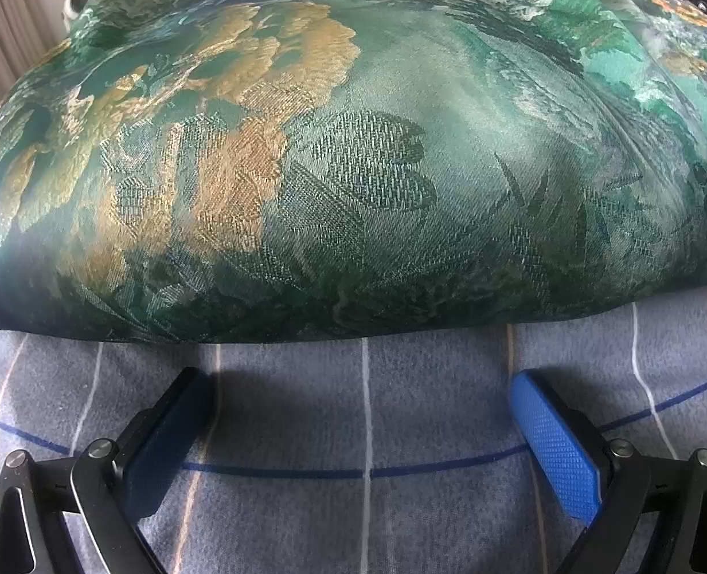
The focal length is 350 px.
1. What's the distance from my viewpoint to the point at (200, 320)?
0.600 meters
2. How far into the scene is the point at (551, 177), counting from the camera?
0.531 meters
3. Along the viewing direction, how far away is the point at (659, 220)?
0.545 meters
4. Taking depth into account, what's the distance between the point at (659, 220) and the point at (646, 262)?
0.099 meters
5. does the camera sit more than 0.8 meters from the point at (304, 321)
No
